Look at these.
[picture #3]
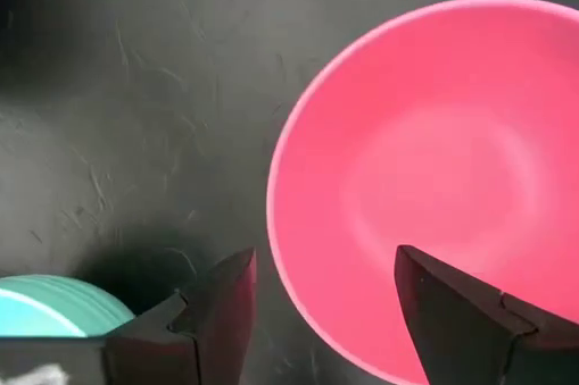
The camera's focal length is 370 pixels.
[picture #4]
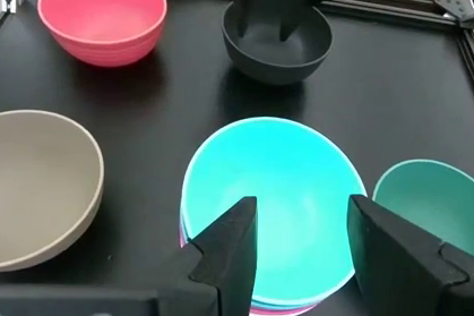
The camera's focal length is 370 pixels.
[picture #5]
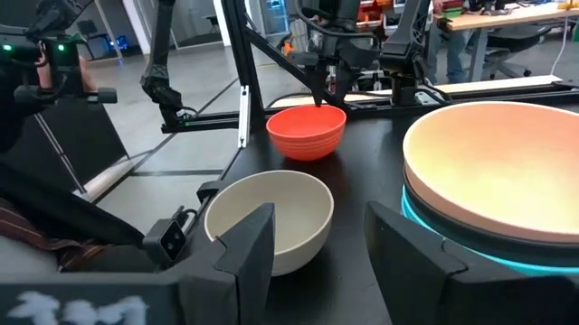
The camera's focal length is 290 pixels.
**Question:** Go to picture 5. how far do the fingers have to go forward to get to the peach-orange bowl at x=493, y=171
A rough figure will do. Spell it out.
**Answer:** Thirteen centimetres.

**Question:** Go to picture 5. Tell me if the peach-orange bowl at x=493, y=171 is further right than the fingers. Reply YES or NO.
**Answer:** YES.

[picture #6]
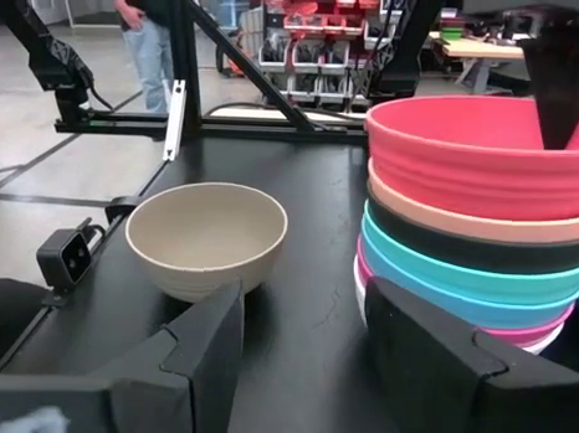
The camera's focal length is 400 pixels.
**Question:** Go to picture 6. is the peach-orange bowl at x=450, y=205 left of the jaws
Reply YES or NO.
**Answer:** NO.

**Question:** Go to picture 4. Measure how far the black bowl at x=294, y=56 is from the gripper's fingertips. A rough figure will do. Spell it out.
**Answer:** Forty-five centimetres.

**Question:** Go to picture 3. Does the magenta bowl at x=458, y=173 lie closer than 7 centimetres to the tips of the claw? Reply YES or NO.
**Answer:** NO.

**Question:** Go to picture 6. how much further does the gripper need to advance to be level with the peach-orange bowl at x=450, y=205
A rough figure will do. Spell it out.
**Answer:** Eleven centimetres.

